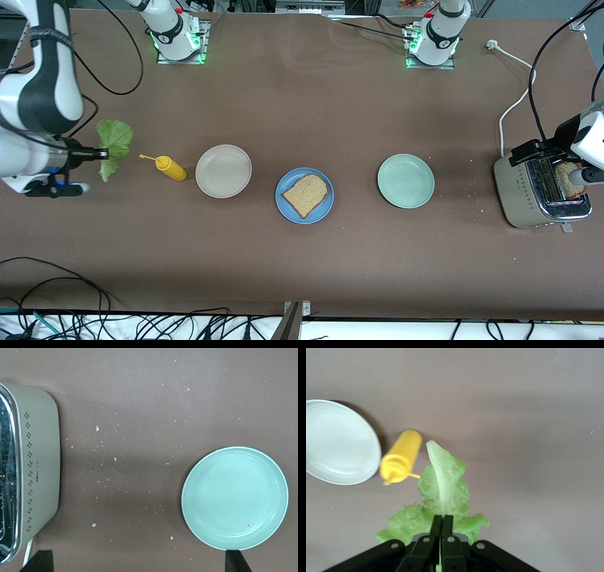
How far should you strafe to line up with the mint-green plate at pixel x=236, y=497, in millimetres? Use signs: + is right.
+157

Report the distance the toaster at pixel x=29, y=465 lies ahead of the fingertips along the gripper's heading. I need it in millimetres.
228

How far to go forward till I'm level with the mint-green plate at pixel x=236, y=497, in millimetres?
383

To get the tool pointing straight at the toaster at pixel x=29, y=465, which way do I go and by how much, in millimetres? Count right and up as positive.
-164, +16

